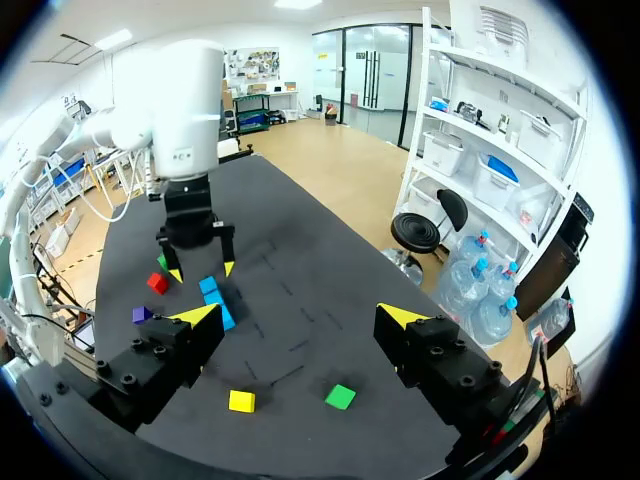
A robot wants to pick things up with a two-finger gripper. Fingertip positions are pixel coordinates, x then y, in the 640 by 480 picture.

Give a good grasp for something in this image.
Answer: [[159, 272], [159, 302]]

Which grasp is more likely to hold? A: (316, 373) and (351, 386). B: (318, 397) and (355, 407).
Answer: B

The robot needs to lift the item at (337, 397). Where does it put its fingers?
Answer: [[323, 389], [355, 405]]

